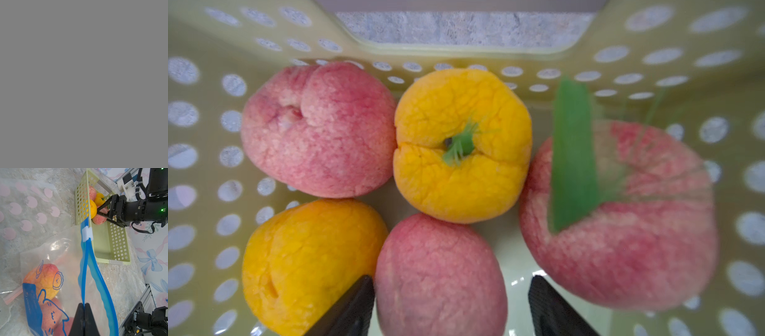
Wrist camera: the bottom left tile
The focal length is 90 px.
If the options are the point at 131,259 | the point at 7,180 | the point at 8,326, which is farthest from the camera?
the point at 131,259

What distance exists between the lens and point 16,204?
8.57 inches

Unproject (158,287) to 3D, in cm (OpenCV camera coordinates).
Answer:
(49.2, 22.0, 62.1)

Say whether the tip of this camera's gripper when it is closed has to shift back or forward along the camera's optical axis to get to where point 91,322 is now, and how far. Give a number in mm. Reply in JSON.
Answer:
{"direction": "back", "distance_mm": 27}

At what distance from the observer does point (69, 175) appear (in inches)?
14.37

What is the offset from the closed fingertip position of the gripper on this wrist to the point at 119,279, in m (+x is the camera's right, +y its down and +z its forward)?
(0.164, 0.068, 0.342)

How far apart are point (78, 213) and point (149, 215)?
21.0 centimetres

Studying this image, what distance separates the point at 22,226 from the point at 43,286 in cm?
13.9

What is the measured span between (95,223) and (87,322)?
36.3 cm

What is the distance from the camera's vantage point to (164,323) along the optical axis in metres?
0.339

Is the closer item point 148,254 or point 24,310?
point 24,310

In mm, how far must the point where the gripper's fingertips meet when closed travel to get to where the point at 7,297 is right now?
171

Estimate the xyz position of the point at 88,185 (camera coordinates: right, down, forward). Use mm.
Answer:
(13, -195, 299)

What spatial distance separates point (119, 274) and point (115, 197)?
310 mm

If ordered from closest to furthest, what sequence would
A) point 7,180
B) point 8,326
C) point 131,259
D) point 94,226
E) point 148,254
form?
point 8,326, point 7,180, point 94,226, point 131,259, point 148,254

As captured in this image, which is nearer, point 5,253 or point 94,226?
point 5,253

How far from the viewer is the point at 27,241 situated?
222 millimetres

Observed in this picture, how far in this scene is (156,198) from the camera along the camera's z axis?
0.785 feet

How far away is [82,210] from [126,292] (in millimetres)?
402

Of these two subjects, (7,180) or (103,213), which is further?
(103,213)

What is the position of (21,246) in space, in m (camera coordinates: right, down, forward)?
(-0.140, -0.011, 0.212)

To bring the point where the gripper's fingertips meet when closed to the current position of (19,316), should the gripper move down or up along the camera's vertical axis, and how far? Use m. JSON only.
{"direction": "down", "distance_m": 0.066}

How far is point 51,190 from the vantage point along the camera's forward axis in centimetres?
29.0

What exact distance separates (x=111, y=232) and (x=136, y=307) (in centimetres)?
37.0

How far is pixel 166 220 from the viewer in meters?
0.237

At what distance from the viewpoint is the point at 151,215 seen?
0.250 meters

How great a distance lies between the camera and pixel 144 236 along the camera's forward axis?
0.643 m
